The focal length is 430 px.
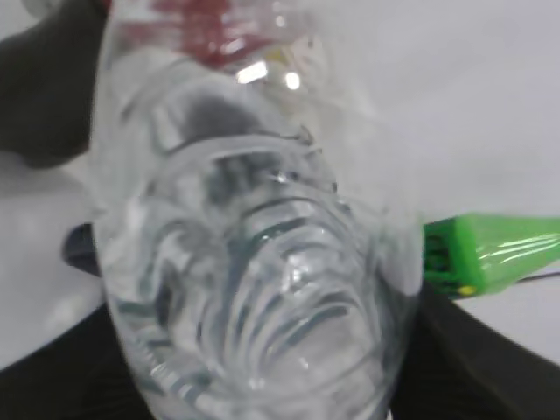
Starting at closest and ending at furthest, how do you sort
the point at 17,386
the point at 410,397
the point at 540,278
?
the point at 17,386 → the point at 410,397 → the point at 540,278

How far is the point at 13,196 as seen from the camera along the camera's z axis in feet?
0.671

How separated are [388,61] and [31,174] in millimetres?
291

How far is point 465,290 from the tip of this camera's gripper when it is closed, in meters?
0.182

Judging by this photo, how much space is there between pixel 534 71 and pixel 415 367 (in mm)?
318

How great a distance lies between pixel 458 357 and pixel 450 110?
1.055 feet

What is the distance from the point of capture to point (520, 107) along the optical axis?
0.334m

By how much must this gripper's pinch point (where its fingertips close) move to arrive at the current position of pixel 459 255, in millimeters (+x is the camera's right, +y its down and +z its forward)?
(110, 12, 142)

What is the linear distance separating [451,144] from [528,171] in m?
0.059

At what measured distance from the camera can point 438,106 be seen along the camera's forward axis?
0.360 m

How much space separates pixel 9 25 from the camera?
0.229 meters

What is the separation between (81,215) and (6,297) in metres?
0.058

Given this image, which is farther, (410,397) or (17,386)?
(410,397)

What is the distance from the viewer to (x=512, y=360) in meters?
0.069

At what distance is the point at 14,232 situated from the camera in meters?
0.198

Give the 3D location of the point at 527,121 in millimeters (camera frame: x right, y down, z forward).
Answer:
(188, -56, 332)

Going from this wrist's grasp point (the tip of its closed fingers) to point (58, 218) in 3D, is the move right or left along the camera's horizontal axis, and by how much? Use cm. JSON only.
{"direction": "left", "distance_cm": 11.2}

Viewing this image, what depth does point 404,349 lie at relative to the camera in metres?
0.094

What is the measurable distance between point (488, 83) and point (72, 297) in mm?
328

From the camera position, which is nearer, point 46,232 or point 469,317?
point 469,317

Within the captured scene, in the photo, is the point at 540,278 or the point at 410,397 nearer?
the point at 410,397

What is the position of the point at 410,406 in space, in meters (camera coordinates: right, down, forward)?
(0.027, 0.045, 0.091)

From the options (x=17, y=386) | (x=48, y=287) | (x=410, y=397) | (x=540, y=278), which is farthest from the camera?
(x=540, y=278)

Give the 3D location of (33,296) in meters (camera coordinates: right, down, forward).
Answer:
(-0.111, 0.046, 0.194)

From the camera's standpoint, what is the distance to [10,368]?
6.8 cm

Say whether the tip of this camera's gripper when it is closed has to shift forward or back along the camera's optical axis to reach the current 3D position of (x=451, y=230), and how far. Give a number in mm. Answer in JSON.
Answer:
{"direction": "forward", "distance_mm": 149}

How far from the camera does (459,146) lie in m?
0.352
